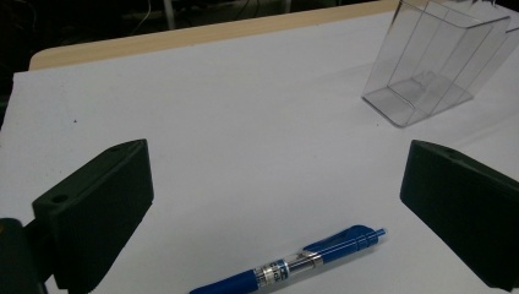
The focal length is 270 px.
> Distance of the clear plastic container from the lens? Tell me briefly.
Estimated at 21.2 cm.
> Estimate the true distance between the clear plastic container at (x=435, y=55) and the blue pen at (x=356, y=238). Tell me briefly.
Roughly 15.9 cm.
